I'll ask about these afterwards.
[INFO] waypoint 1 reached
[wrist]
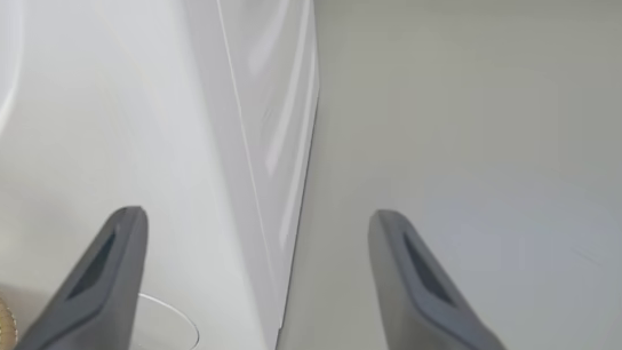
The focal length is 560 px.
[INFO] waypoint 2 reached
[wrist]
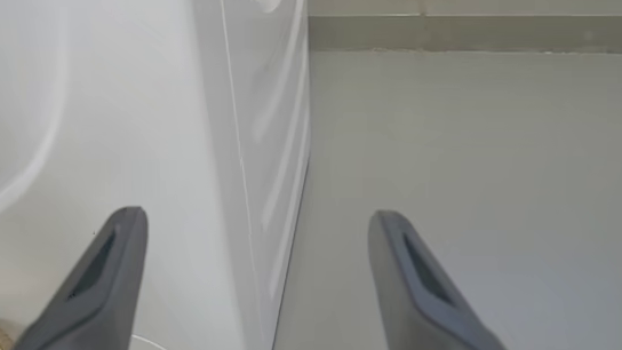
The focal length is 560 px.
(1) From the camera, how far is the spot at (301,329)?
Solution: Around 597 mm
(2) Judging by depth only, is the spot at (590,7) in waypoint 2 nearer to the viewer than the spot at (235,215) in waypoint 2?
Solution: No
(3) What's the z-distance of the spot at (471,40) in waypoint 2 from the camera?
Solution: Around 1005 mm
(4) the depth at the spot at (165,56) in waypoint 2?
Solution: Around 278 mm
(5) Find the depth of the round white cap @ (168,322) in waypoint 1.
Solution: Around 437 mm
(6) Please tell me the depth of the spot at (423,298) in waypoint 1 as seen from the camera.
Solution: Around 83 mm
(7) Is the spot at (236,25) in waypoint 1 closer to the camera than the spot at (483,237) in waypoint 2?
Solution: Yes
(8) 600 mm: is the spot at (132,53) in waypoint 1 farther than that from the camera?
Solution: No
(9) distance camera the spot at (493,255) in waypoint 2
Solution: Around 669 mm
